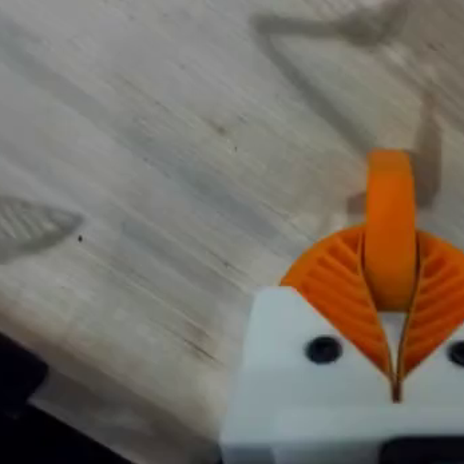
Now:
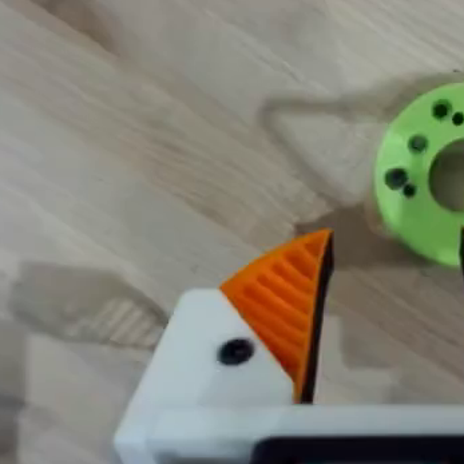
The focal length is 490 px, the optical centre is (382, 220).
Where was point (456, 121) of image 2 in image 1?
out of view
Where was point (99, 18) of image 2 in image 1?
out of view
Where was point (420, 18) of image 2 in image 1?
out of view
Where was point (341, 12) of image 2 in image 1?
out of view
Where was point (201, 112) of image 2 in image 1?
out of view
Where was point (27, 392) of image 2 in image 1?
out of view
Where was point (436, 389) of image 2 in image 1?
[372, 89]
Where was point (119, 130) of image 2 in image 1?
out of view
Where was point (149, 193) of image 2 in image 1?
out of view
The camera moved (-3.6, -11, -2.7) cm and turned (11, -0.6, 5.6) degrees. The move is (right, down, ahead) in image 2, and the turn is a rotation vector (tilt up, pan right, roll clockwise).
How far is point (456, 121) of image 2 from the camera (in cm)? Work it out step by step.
In image 1: out of view, so can't triangulate
Depth by eye ≈ 23.4 cm
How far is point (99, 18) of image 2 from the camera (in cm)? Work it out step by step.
In image 1: out of view, so can't triangulate
Depth by eye ≈ 24.9 cm
